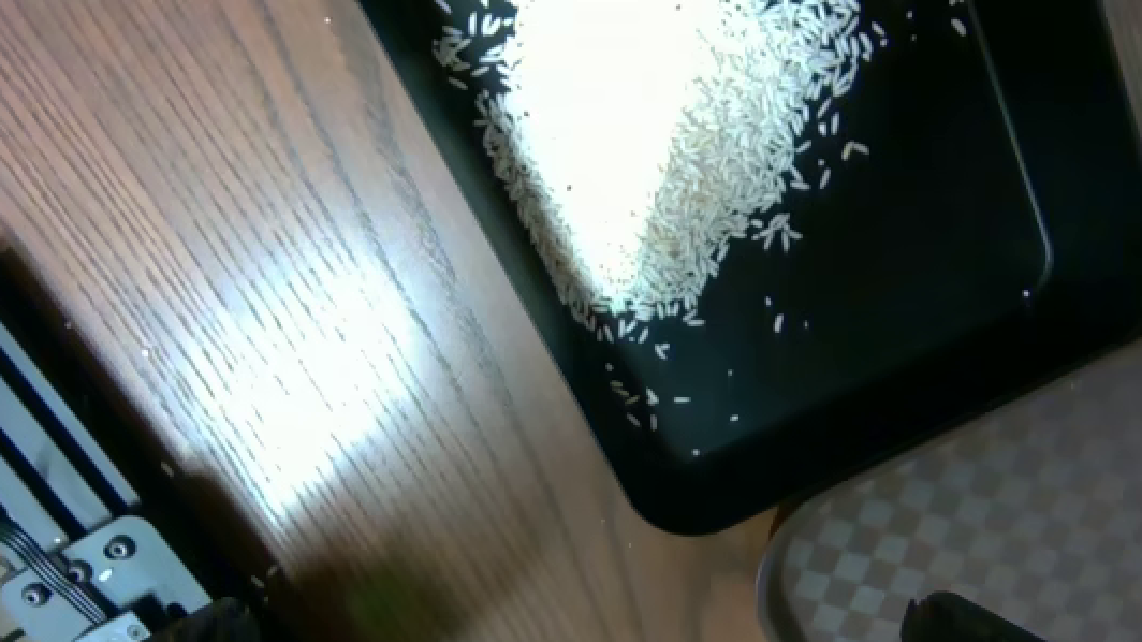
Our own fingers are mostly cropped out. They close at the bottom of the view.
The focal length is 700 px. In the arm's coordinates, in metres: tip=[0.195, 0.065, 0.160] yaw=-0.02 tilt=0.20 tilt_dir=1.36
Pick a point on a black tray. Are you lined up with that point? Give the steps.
Black tray: at (975, 269)
Where the gripper would land: (559, 375)
Gap right in the picture ≈ 0.151 m
Gap up in the picture ≈ 0.036 m
Picture right, in the arm's axes = (cos(yaw), sin(yaw)) = (cos(-0.02), sin(-0.02)) = (1.000, -0.020)
Picture up, in the arm's axes = (-sin(yaw), cos(yaw)) = (0.020, 1.000)
Move = gap right × picture right + gap up × picture up = 0.151 × (1.000, -0.020) + 0.036 × (0.020, 1.000) = (0.152, 0.033) m
Target = tip + move = (0.195, 0.065) + (0.152, 0.033) = (0.347, 0.098) m
Distance to move = √(0.152² + 0.033²) = 0.156 m
Lined up (within 0.02 m)? 0.156 ≥ 0.02, so no
